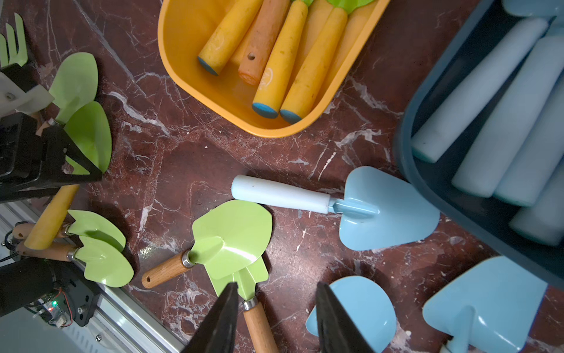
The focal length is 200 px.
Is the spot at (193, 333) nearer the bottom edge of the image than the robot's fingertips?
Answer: Yes.
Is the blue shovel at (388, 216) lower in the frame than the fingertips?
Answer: No.
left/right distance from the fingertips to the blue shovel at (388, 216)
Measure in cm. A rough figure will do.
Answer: Maybe 10 cm to the right.
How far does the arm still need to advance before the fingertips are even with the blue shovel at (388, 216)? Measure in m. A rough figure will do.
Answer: Estimated 0.08 m.
